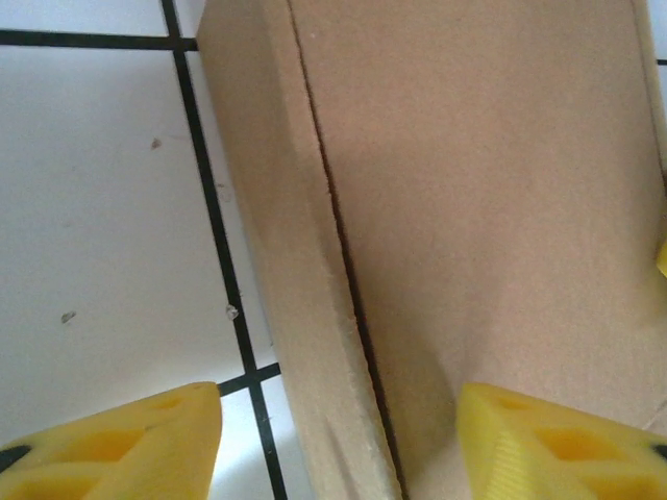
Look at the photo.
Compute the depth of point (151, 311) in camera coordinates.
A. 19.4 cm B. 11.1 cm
B

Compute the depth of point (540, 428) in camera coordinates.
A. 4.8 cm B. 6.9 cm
B

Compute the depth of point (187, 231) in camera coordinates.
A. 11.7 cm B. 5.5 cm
A

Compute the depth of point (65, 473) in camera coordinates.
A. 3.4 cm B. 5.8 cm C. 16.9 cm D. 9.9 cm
B

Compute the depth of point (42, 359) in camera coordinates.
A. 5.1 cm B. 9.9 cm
B

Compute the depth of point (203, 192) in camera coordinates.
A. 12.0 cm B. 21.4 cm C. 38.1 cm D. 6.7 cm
A

